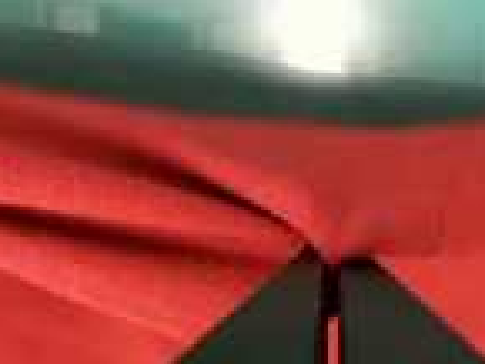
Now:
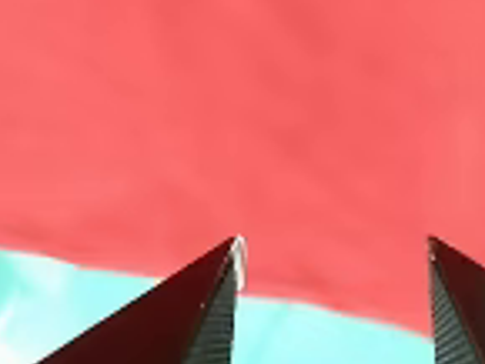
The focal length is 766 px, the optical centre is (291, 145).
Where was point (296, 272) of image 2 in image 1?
out of view
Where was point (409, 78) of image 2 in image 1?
out of view
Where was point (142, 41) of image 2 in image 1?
out of view
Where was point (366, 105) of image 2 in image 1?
out of view
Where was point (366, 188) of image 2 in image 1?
out of view
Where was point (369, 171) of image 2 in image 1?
out of view
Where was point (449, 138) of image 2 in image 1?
out of view
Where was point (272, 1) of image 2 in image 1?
out of view
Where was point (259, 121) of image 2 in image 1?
out of view
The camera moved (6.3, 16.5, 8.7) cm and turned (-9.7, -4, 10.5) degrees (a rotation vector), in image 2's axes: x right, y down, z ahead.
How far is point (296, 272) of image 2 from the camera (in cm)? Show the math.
Same point in image 1: out of view, so can't triangulate
Depth ≈ 34.4 cm
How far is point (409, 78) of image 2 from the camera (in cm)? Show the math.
Same point in image 1: out of view, so can't triangulate
Depth ≈ 29.2 cm
